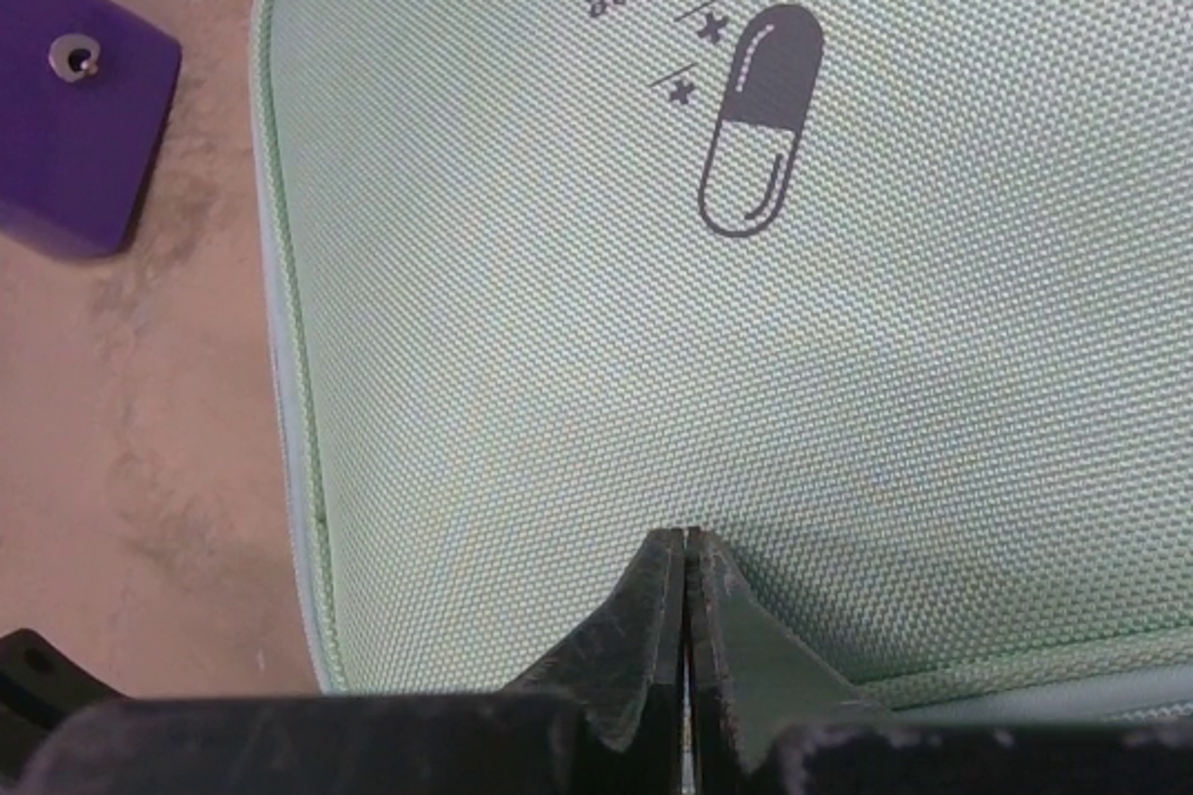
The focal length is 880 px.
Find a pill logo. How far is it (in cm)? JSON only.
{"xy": [778, 54], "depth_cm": 14.6}
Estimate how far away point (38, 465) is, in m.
0.396
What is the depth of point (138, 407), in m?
0.369
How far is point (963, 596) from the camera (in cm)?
12.8
